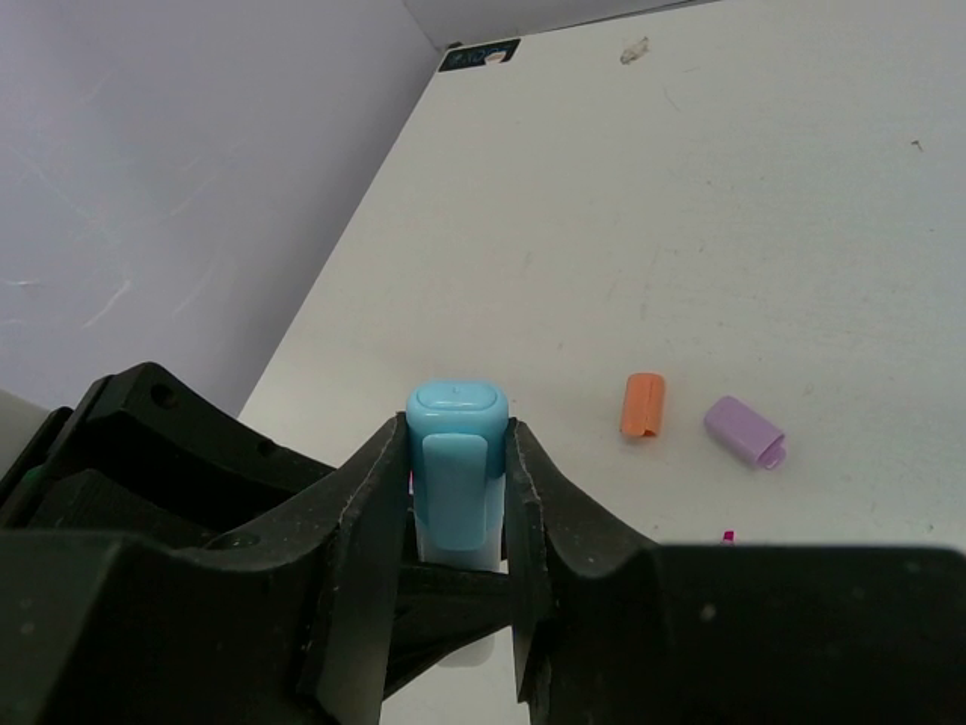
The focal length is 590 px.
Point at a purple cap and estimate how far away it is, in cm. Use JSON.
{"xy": [749, 437], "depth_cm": 32.1}
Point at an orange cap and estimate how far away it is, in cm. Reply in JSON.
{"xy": [642, 414], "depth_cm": 36.1}
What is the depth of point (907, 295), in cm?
32.8
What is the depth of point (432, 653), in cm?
16.7
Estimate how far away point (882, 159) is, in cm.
36.8
